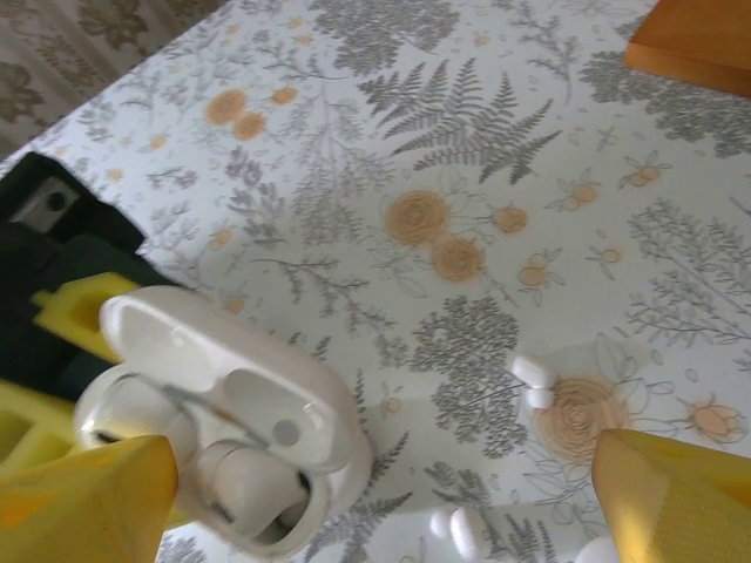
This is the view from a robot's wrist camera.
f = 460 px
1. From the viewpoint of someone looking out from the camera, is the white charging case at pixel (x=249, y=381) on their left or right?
left
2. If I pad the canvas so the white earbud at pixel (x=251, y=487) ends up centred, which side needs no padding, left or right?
right
